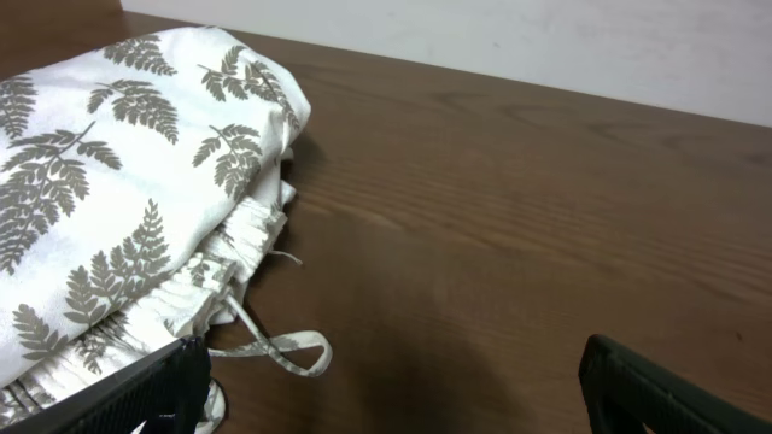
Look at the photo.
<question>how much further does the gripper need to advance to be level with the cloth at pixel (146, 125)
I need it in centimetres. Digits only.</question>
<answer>17.2</answer>
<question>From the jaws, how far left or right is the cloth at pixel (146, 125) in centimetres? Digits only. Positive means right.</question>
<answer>-15.1</answer>
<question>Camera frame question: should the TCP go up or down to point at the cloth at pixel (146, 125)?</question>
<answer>up</answer>
